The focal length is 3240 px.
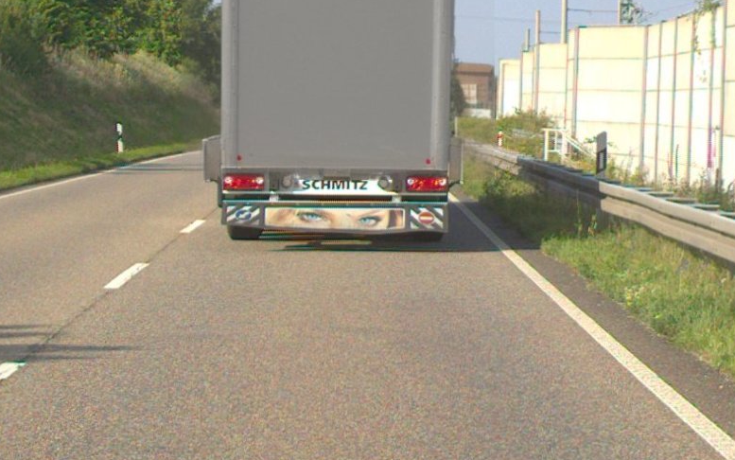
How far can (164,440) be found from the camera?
1468cm

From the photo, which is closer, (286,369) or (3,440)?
(3,440)

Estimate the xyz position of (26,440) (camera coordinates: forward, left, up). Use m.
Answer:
(14.68, 1.54, -0.94)

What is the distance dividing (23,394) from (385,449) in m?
3.10

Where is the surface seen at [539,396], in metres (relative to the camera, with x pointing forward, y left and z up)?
(17.08, -0.90, -0.87)

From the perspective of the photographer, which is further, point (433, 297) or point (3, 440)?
point (433, 297)

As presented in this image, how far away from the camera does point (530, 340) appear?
21.1m

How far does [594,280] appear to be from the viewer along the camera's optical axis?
92.5ft

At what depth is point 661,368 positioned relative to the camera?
62.4 feet

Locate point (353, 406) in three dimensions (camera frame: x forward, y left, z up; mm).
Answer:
(16453, 73, -886)

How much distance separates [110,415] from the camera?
15.9 meters

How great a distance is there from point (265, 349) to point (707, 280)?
21.6 ft

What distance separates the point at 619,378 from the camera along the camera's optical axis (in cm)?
1823

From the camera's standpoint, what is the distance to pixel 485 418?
15.9 metres

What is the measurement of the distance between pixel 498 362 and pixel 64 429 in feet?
15.1

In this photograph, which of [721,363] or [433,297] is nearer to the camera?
[721,363]

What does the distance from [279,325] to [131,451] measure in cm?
819

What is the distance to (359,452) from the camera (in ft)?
46.8

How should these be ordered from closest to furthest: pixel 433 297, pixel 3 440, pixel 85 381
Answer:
1. pixel 3 440
2. pixel 85 381
3. pixel 433 297

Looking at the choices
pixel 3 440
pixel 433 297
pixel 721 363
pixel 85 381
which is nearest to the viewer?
pixel 3 440

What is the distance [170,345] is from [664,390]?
399 centimetres

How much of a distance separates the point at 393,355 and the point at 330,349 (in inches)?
23.8

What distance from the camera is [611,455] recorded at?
46.8 feet
